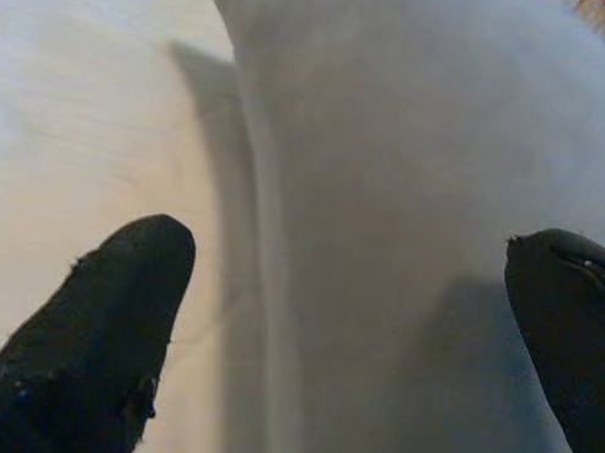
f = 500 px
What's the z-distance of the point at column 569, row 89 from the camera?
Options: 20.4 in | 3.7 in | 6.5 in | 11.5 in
6.5 in
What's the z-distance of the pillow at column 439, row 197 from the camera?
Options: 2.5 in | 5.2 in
5.2 in
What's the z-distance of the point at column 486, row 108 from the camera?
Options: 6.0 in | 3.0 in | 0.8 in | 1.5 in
6.0 in
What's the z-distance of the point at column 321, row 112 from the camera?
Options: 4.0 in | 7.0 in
7.0 in
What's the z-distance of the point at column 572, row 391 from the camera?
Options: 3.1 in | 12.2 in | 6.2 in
3.1 in
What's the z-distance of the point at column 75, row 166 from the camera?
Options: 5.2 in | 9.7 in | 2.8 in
9.7 in
